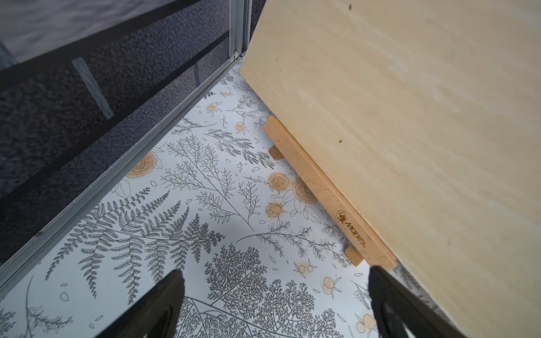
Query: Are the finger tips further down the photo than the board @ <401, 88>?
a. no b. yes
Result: b
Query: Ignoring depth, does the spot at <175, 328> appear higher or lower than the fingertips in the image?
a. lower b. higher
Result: a
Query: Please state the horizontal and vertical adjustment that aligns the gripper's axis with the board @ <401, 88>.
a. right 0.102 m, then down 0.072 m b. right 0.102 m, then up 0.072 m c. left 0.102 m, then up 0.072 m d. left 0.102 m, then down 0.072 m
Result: b
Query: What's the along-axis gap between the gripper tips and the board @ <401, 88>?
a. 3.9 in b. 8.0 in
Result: a
